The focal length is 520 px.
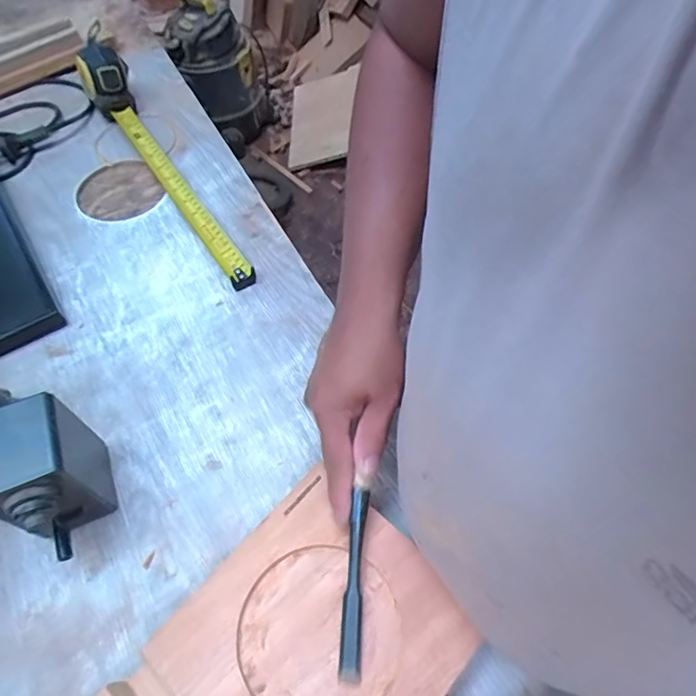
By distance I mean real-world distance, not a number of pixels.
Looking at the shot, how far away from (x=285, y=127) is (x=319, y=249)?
2.315 feet

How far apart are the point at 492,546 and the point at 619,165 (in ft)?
0.58

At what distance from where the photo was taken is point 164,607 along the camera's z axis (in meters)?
0.40

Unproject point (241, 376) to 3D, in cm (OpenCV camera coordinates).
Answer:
(-10.4, 2.8, 50.7)

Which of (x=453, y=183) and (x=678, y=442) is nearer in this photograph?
(x=678, y=442)

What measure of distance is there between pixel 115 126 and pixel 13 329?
1.183 ft

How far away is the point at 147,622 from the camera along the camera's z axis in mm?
393

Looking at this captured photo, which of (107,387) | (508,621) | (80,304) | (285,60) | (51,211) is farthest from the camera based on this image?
(285,60)

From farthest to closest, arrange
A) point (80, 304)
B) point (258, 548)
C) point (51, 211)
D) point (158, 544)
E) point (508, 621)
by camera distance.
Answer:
point (51, 211) → point (80, 304) → point (158, 544) → point (258, 548) → point (508, 621)

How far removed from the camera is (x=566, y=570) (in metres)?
0.21

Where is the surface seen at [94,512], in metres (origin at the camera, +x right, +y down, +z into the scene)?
(-0.209, 0.135, 0.427)

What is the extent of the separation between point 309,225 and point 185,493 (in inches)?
58.49

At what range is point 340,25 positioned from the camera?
2.18 metres

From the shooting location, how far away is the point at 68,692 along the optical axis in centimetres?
36.9

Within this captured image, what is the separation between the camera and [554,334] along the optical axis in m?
0.19

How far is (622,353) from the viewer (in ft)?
0.56

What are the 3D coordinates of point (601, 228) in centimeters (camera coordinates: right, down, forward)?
(8.2, -3.9, 16.7)

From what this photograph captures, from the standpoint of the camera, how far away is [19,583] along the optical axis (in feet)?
1.34

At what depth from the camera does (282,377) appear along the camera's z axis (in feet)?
1.65

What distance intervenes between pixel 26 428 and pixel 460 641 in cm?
33.9

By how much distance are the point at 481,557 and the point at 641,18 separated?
0.754 ft

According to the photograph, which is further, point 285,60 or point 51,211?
point 285,60

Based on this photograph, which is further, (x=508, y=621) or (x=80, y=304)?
(x=80, y=304)
